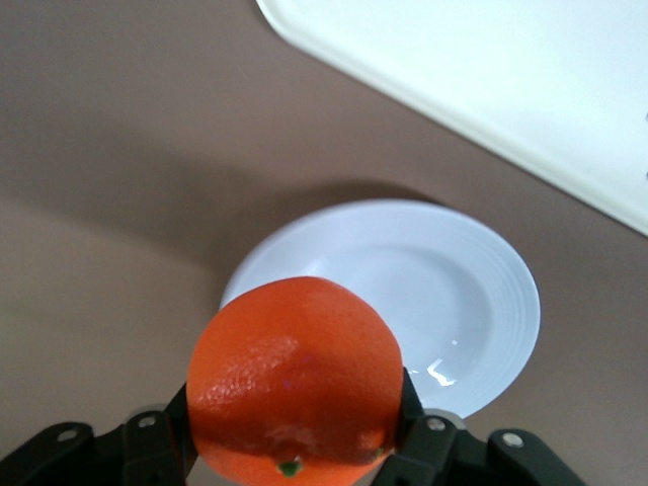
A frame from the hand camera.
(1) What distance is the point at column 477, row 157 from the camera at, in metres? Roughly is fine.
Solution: 0.24
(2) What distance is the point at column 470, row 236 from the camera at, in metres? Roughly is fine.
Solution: 0.25
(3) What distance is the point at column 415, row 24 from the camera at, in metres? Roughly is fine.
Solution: 0.20
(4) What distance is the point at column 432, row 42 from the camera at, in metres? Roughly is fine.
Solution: 0.20
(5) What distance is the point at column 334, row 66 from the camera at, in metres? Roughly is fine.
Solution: 0.21
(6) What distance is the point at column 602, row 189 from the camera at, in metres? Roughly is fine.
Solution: 0.25
